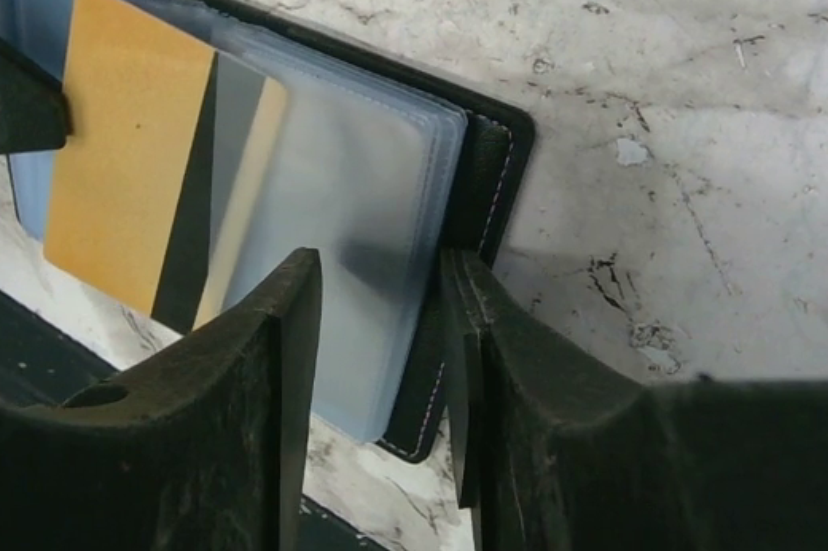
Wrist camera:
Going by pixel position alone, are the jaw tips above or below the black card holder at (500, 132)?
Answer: below
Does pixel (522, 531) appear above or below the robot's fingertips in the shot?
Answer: below
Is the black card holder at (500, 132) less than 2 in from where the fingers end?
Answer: yes
